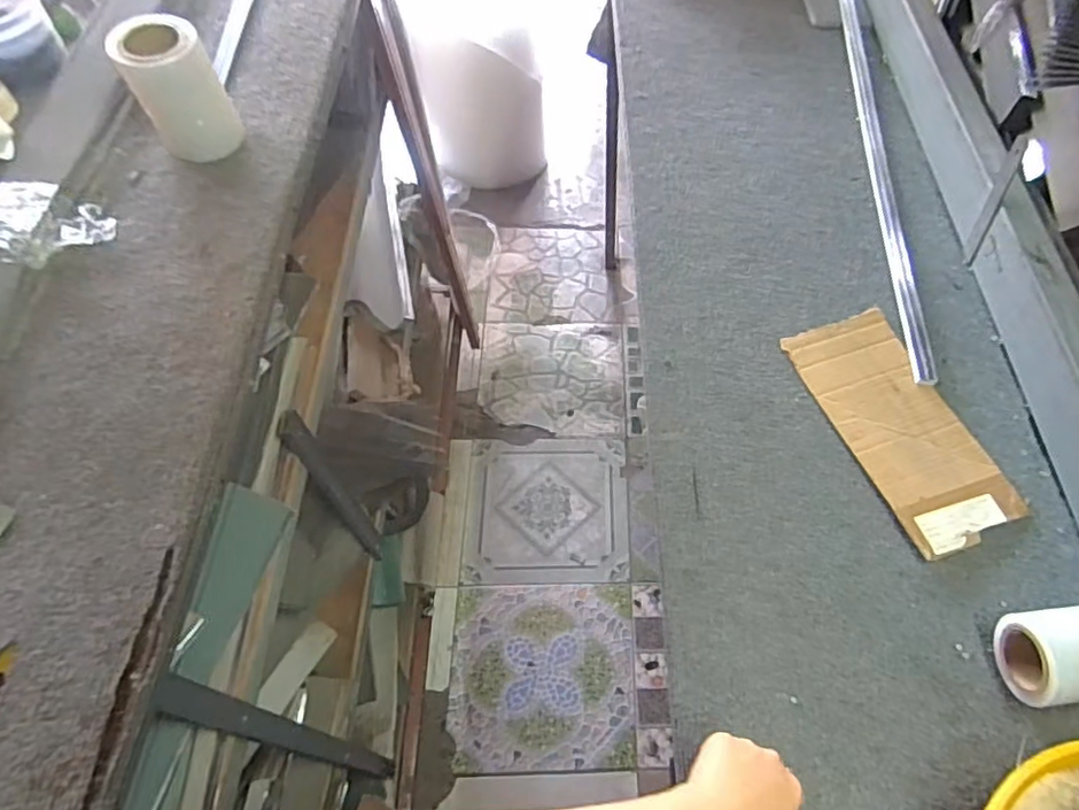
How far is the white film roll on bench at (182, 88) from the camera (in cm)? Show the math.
Edge pixels: (134, 16), (223, 159)
True size ≈ 16.5 cm
Size in the image = √((223 - 134)² + (159 - 16)²) = 168 px
Focal length ≈ 660 px
Distance = focal length × true size / size in the image = 660 × 16.5 / 168 = 64.8 cm
